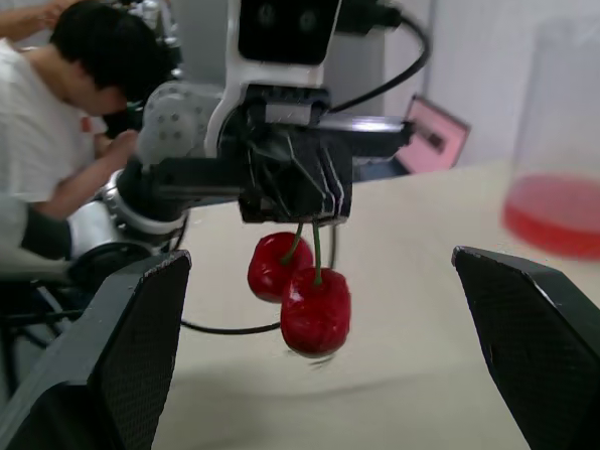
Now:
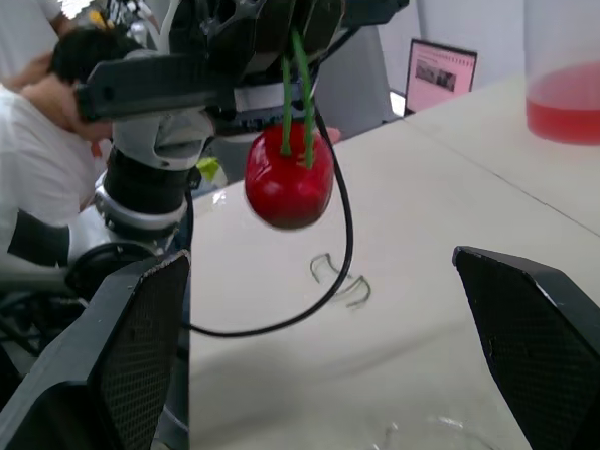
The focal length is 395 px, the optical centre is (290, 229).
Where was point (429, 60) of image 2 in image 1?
[425, 120]
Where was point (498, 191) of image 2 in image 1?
hidden
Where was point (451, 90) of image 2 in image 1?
[440, 152]
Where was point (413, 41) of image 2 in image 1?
[414, 97]
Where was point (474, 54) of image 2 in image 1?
[468, 127]
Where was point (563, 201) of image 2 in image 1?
hidden
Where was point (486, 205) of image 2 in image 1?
[451, 286]
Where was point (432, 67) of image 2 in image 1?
[427, 128]
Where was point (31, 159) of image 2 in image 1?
[23, 125]
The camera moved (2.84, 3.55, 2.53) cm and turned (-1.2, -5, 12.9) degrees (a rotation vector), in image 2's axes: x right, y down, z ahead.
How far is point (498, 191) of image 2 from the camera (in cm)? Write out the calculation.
Same point in image 1: hidden, so can't triangulate
Depth ≈ 44.5 cm
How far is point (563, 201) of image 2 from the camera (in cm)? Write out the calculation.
Same point in image 1: hidden, so can't triangulate
Depth ≈ 39.9 cm
